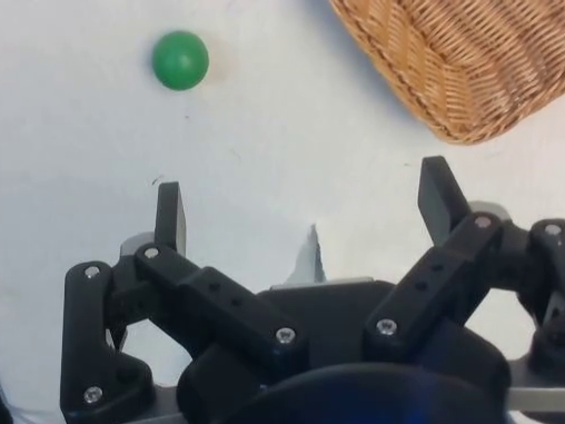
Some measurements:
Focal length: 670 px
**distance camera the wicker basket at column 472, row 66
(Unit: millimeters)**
529 mm.

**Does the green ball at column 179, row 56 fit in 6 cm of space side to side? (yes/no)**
Yes.

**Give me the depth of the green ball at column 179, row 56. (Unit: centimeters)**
50.7 cm.

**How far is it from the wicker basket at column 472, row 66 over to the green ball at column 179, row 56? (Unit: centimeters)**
22.7 cm.

